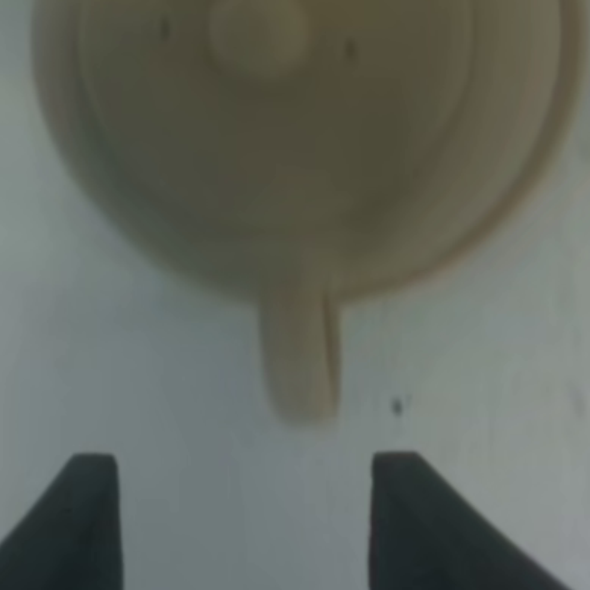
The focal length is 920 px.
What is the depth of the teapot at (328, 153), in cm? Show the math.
Actual size ≈ 10.8 cm
Edges: (61, 153), (546, 153)
Size in the image = 546 - 61 = 485 px
Distance = focal length * actual size / size in the image = 920 * 10.8 / 485 = 20.5 cm
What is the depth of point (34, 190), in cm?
22.0
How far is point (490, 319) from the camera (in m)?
0.203
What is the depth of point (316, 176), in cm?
20.8
